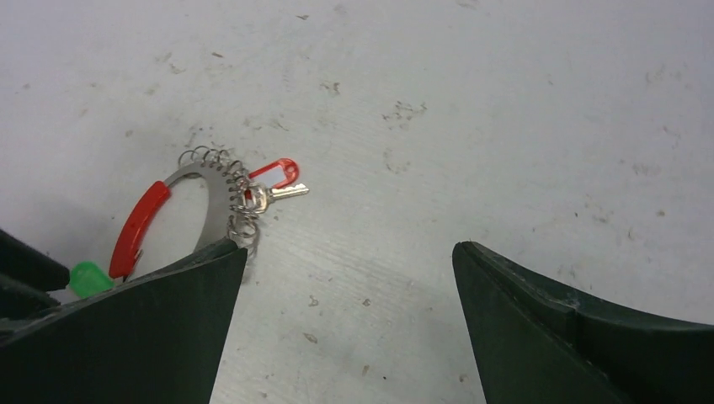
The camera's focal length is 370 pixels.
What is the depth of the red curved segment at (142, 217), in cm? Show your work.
Physical size ≈ 8.2 cm
Opposite edges: (113, 277), (161, 181)
Apparent size = √((161 − 113)² + (277 − 181)²) = 107 px
Distance from the camera = focal length × physical size ÷ apparent size = 370 × 8.2 ÷ 107 = 28.4 cm
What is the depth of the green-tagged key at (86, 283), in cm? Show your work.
Physical size ≈ 2.4 cm
Opposite edges: (77, 293), (100, 269)
Apparent size = √((100 − 77)² + (293 − 269)²) = 33 px
Distance from the camera = focal length × physical size ÷ apparent size = 370 × 2.4 ÷ 33 = 26.9 cm
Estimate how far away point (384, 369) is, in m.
0.235
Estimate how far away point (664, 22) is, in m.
0.323
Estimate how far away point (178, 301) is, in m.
0.095
